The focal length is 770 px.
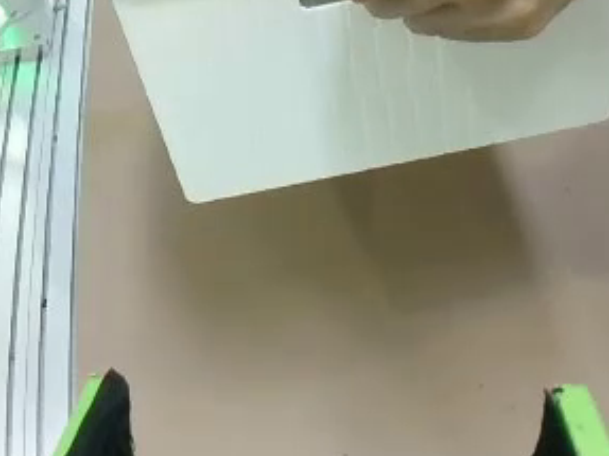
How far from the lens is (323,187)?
607 millimetres

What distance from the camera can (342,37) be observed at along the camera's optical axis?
15.02 inches

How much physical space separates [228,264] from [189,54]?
8.64 inches

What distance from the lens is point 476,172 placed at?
0.608 metres

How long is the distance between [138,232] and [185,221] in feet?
0.124

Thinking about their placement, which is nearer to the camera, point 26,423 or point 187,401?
point 187,401

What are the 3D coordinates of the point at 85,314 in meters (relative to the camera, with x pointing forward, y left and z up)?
(0.549, 0.162, -0.067)

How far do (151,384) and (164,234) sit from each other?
12.6 cm

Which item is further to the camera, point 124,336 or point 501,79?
point 124,336

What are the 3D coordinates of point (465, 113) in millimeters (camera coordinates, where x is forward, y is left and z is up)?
(427, -93, 65)

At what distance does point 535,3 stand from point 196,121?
0.666ft

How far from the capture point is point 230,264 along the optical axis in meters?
0.570

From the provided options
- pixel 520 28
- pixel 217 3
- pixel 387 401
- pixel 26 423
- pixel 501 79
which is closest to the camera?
pixel 520 28

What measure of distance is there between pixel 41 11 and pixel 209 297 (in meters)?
0.580

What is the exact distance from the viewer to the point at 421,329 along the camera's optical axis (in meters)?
0.533

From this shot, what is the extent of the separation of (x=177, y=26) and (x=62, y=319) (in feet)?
1.351

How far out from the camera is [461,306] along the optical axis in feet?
1.777

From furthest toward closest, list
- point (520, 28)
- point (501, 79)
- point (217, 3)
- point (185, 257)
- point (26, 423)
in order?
point (26, 423), point (185, 257), point (501, 79), point (217, 3), point (520, 28)

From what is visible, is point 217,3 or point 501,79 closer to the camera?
point 217,3

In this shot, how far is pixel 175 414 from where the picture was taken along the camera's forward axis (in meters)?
0.505

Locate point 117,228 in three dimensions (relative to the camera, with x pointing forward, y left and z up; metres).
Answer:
(0.592, 0.148, -0.001)

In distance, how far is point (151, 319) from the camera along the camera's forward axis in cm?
54.6

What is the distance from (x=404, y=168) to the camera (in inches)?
24.21
